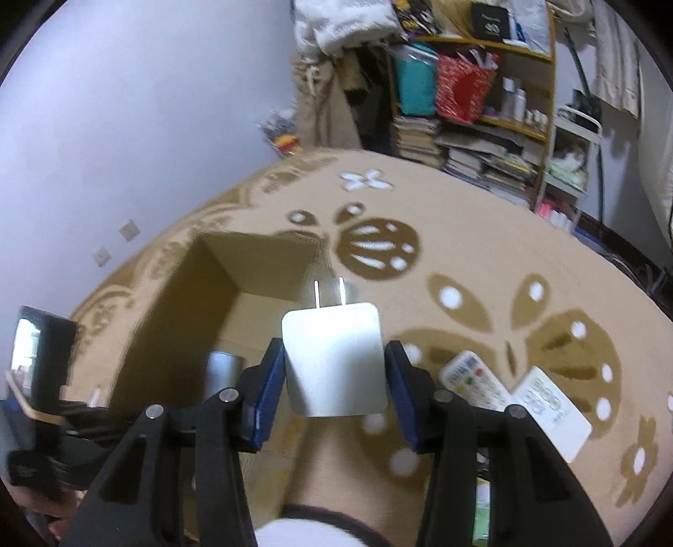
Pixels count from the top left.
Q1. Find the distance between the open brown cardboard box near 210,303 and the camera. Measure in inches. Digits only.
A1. 10.7

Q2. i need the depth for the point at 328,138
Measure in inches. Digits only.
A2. 45.1

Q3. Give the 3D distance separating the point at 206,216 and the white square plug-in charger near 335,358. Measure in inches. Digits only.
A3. 20.3

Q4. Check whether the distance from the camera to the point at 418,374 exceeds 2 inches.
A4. Yes.

